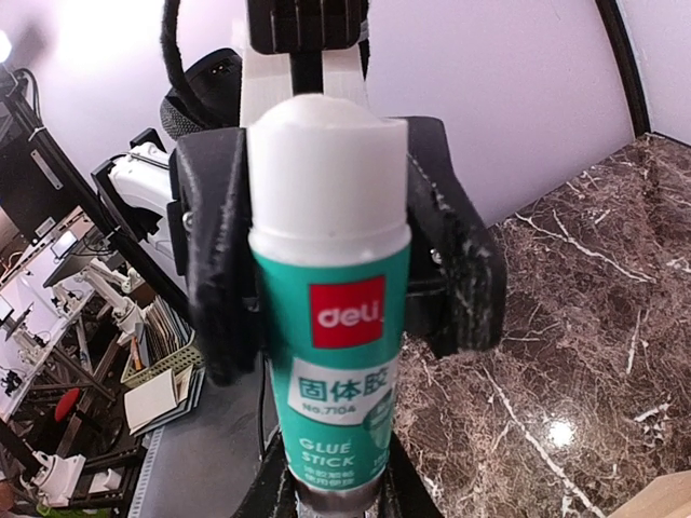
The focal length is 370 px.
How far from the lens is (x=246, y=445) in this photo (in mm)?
525

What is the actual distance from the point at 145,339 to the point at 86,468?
39.8 cm

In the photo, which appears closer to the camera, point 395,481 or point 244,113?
point 395,481

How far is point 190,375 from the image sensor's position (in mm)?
736

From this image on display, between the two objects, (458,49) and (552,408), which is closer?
(552,408)

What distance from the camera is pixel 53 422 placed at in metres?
2.26

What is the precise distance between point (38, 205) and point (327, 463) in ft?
2.83

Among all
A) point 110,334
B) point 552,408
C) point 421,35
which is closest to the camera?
point 552,408

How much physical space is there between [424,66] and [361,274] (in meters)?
0.58

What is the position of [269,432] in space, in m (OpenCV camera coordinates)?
(-0.101, 0.264, 0.521)

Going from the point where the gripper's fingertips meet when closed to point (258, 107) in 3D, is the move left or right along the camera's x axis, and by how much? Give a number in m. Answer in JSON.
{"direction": "left", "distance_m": 0.028}

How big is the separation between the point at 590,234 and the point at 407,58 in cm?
38.3

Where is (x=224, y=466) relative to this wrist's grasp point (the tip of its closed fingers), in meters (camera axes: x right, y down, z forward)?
(-0.178, 0.278, 0.416)

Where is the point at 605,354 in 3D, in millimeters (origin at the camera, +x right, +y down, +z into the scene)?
(293, 103, 320)

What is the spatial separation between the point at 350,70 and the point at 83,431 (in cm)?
348.4

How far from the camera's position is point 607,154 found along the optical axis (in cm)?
58.4

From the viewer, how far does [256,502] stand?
0.201ft

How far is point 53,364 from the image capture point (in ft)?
8.68

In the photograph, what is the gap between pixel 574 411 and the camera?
0.982 ft

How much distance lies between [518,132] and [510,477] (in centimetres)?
53.5

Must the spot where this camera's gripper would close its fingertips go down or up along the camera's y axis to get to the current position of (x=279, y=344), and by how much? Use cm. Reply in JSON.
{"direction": "up", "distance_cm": 4.0}

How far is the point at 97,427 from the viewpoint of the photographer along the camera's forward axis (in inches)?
95.15

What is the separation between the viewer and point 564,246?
47.0 centimetres

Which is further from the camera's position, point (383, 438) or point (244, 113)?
point (244, 113)

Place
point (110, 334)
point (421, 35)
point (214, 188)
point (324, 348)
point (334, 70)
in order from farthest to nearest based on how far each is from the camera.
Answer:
point (110, 334), point (421, 35), point (334, 70), point (214, 188), point (324, 348)

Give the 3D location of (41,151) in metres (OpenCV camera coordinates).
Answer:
(-0.549, -0.202, 0.520)

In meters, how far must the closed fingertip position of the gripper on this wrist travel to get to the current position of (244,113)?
0.12
